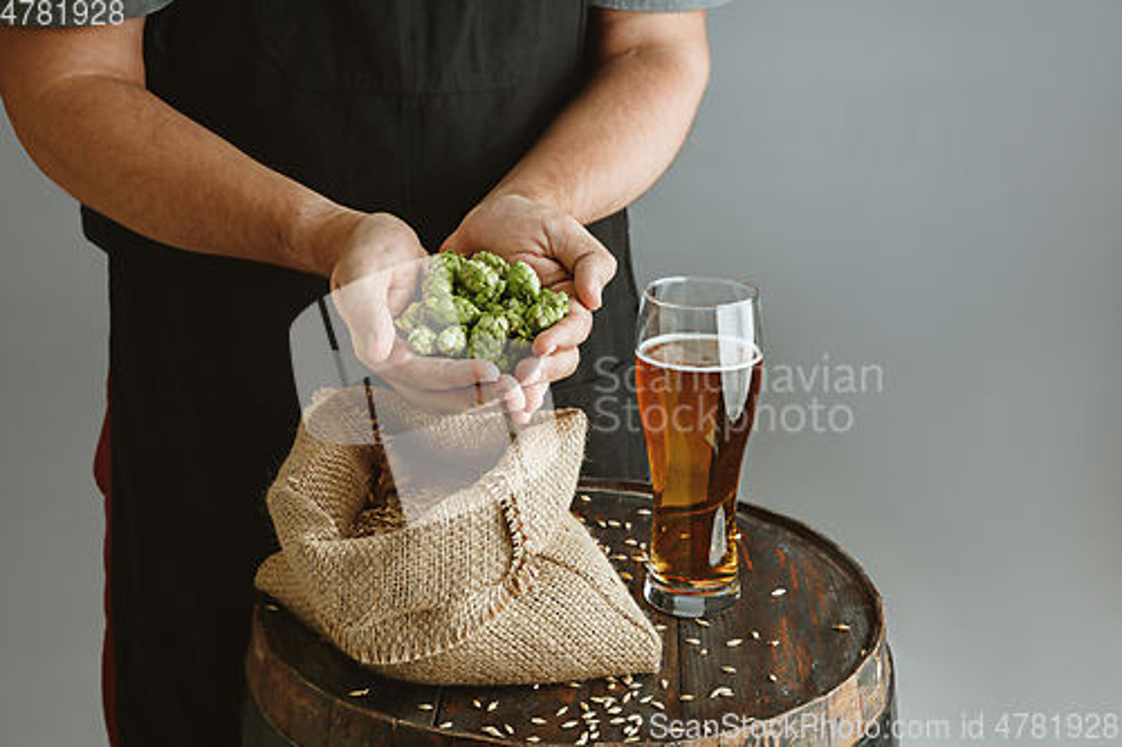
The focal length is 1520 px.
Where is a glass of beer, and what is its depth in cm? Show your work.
Location: (694, 431)
Edge pixels: (690, 615), (699, 279)
Apparent size = √((699 − 690)² + (615 − 279)²) = 336 px
Physical size ≈ 22.1 cm
Distance = focal length × physical size ÷ apparent size = 1520 × 22.1 ÷ 336 = 100.0 cm
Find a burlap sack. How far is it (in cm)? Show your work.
Location: (449, 546)
Edge pixels: (283, 469), (660, 644)
Apparent size = √((660 − 283)² + (644 − 469)²) = 416 px
Physical size ≈ 25.5 cm
Distance = focal length × physical size ÷ apparent size = 1520 × 25.5 ÷ 416 = 93.2 cm
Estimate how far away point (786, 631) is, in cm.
98.1
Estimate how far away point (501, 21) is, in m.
1.260
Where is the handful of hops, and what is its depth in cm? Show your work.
Location: (481, 310)
Edge pixels: (396, 321), (566, 306)
Apparent size = √((566 − 396)² + (321 − 306)²) = 171 px
Physical size ≈ 11.5 cm
Distance = focal length × physical size ÷ apparent size = 1520 × 11.5 ÷ 171 = 102.2 cm
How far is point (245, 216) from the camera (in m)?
1.124
